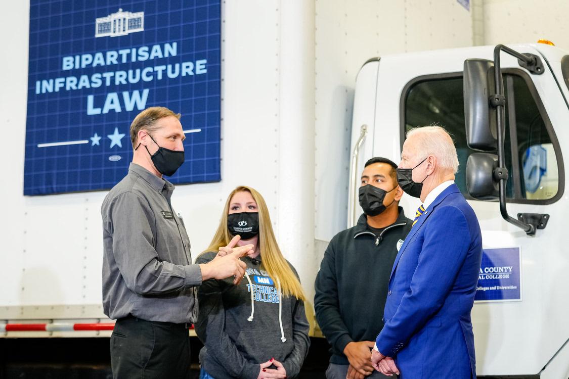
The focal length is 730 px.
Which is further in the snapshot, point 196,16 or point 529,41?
point 529,41

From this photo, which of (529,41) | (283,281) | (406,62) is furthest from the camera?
(529,41)

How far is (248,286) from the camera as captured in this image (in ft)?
12.6

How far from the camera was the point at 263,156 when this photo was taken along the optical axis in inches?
170

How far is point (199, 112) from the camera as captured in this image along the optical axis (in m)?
4.49

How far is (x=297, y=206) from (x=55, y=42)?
216 centimetres

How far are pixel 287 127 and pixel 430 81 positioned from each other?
95 centimetres

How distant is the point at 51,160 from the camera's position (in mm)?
4863

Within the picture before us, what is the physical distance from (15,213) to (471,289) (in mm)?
3214

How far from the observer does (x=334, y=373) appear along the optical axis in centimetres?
402

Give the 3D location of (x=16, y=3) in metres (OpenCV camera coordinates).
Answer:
(-1.93, -1.34, 5.24)

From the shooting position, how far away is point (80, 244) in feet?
15.4

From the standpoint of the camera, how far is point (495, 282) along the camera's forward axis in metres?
3.96

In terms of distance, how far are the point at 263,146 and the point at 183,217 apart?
0.67m

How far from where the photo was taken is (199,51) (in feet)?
15.0

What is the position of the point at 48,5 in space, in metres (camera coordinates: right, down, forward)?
(-1.65, -1.29, 5.10)

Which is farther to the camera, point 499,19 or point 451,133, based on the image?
point 499,19

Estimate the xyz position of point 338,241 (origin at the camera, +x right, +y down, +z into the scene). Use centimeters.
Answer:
(31, 30, 418)

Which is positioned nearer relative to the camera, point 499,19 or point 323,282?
point 323,282

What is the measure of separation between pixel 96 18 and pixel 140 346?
2.64 metres

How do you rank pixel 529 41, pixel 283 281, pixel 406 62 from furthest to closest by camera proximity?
pixel 529 41 > pixel 406 62 > pixel 283 281

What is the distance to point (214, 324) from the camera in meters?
3.69

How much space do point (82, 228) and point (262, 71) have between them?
1.54 meters
